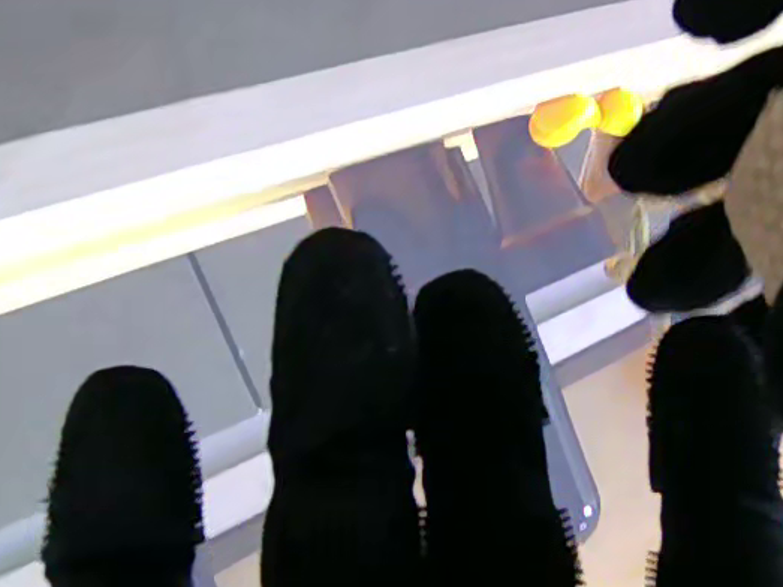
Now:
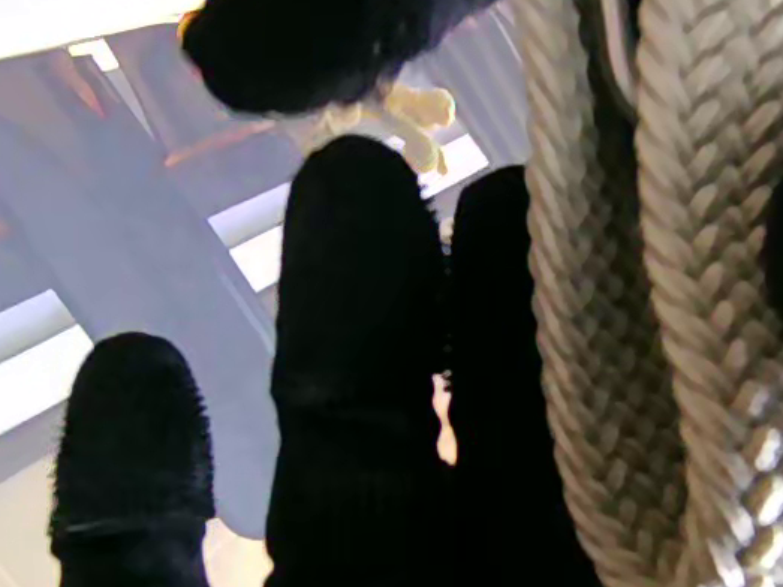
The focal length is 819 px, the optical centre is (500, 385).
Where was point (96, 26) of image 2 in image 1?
[468, 120]
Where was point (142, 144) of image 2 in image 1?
[486, 228]
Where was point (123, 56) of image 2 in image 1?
[483, 148]
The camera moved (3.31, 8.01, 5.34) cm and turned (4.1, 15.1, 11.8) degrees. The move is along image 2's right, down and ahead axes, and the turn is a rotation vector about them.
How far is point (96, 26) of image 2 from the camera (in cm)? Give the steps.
Same point in image 1: (468, 120)
Lens distortion: small
Corrected for the turn = (468, 120) rotated by (-4.1, -15.1, -11.8) degrees = (198, 206)
Parallax in y = 206 − 26 = 180 px
Pixels from centre = 206 − 385 = -179 px
Depth = (focal length × move down − pixels from centre × move ahead) / parallax = (819 × 8.01 − (-179) × 5.34) / 180 = (6560.19 − (-955.86)) / 180 = 7516.05 / 180 = 41.8 cm
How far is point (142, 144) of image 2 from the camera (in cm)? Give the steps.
Same point in image 1: (486, 228)
Lens distortion: small
Corrected for the turn = (486, 228) rotated by (-4.1, -15.1, -11.8) degrees = (239, 311)
Parallax in y = 311 − 144 = 167 px
Pixels from centre = 311 − 385 = -74 px
Depth = (focal length × move down − pixels from centre × move ahead) / parallax = (819 × 8.01 − (-74) × 5.34) / 167 = (6560.19 − (-395.16)) / 167 = 6955.35 / 167 = 41.6 cm
